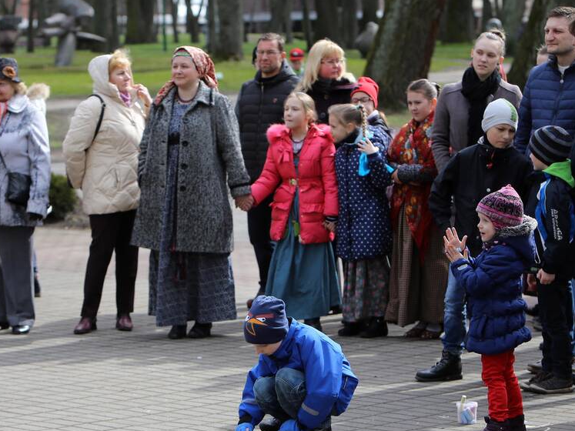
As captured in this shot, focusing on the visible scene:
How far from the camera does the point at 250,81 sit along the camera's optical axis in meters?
10.3

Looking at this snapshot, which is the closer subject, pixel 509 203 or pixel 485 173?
pixel 509 203

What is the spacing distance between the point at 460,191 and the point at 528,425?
5.94 ft

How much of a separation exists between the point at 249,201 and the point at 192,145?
58 cm

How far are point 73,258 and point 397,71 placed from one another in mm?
8176

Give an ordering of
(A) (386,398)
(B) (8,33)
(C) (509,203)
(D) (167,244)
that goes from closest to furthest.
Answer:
(C) (509,203), (A) (386,398), (D) (167,244), (B) (8,33)

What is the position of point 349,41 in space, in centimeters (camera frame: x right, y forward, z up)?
(221, 4577, 624)

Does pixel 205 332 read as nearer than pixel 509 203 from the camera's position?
No

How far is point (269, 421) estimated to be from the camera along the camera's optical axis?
20.9ft

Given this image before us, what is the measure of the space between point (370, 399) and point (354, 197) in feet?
7.20

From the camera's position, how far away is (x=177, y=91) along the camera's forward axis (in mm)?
9257

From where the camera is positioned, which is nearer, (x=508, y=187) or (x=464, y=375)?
(x=508, y=187)

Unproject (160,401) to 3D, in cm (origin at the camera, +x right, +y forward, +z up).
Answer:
(-72, 723, -106)

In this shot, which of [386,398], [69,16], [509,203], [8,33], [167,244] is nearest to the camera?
[509,203]

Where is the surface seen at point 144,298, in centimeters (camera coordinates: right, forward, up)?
(-127, 1130, -73)

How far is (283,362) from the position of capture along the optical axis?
20.5ft

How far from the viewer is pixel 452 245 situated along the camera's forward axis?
239 inches

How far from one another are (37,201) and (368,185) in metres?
2.42

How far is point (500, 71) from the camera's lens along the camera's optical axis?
8613 mm

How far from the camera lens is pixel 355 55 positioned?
4009cm

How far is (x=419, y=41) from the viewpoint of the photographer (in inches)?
778

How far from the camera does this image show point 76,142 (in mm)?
9383

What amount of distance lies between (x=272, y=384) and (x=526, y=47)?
41.0 feet
